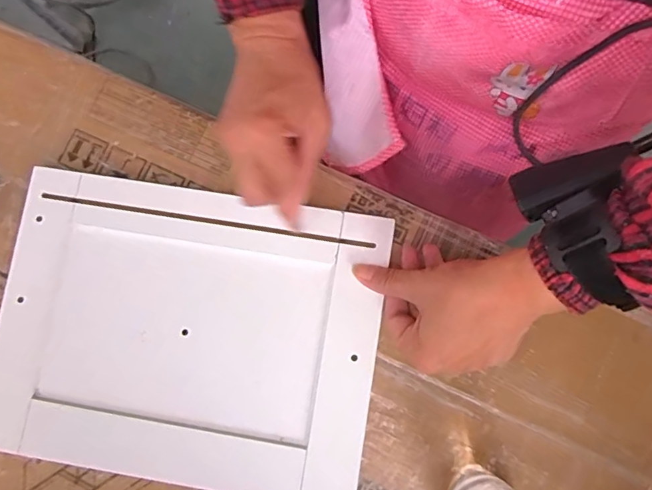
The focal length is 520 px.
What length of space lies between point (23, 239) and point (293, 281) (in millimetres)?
214

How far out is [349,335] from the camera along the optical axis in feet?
1.27

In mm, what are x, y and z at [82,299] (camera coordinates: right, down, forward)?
(-187, 42, 396)

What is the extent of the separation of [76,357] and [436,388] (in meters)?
0.27

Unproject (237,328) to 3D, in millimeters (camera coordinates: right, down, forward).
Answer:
(-67, 64, 395)

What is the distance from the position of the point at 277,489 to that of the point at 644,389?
0.906 ft

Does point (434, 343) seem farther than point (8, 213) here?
No

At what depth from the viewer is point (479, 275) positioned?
0.32 metres

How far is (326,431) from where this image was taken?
0.37 metres

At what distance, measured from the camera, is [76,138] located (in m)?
0.43

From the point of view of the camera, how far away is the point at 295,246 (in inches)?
15.59

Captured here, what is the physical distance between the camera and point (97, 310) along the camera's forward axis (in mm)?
394

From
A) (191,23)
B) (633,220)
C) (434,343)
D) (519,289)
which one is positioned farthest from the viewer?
(191,23)

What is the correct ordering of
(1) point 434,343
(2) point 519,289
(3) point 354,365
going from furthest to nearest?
(3) point 354,365, (1) point 434,343, (2) point 519,289

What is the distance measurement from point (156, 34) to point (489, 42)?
1211 millimetres

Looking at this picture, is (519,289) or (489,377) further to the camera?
(489,377)

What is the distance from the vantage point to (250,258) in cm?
39.8

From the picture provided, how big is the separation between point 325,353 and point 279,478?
9.4 centimetres

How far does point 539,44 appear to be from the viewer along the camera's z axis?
31.5 centimetres

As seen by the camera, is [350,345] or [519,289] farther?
[350,345]

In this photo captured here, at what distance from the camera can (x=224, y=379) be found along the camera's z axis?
1.284ft

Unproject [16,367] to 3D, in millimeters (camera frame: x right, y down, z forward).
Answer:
(-233, 93, 388)

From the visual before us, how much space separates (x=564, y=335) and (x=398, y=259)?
0.439 feet
